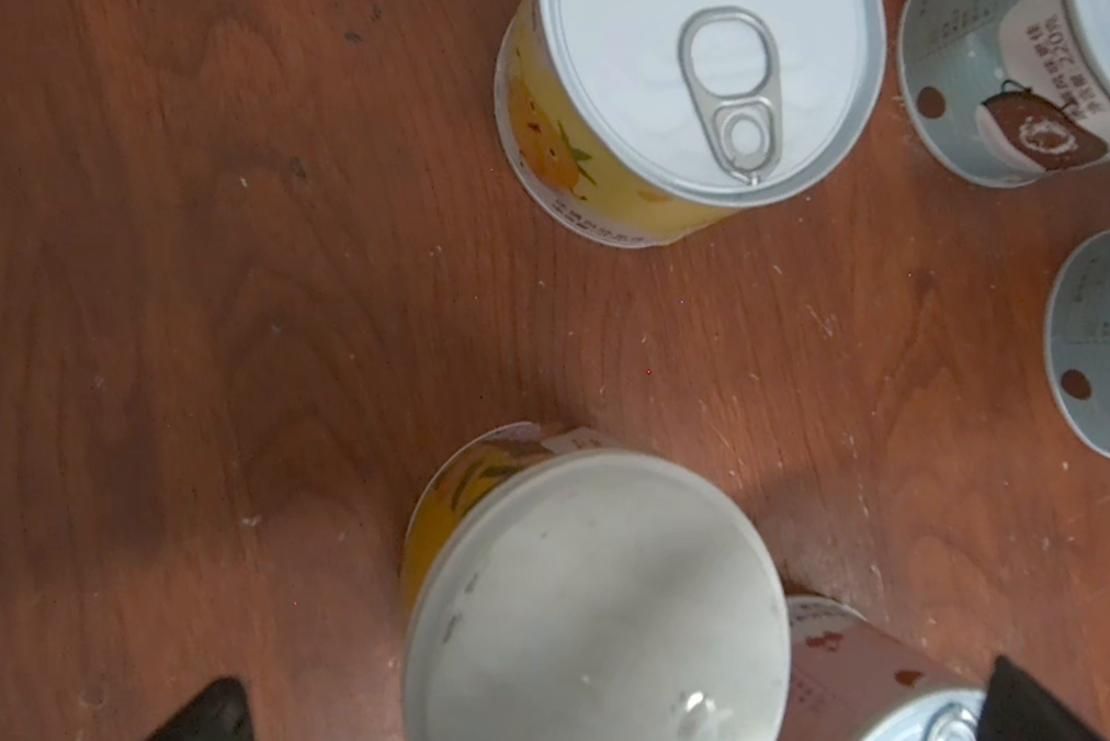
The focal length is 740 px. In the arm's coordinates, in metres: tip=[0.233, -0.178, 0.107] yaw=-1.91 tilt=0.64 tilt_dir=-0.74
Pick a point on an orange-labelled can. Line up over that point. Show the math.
Orange-labelled can: at (587, 672)
Going straight down, the gripper lands at: (568, 647)
Offset right in the image ≈ 0.003 m
Offset up in the image ≈ -0.004 m
Image right, in the arm's axes = (cos(yaw), sin(yaw)) = (cos(-1.91), sin(-1.91)) = (-0.333, -0.943)
Image up, in the arm's axes = (-sin(yaw), cos(yaw)) = (0.943, -0.333)
Move = offset right * image right + offset up * image up = 0.003 * (-0.333, -0.943) + (-0.004) * (0.943, -0.333) = (-0.005, -0.001) m
Goal = tip + move = (0.233, -0.178) + (-0.005, -0.001) = (0.228, -0.179) m
Distance to move = sqrt((-0.005)^2 + (-0.001)^2) = 0.005 m
Lined up before moving (within 0.02 m)? 0.005 < 0.02, so yes
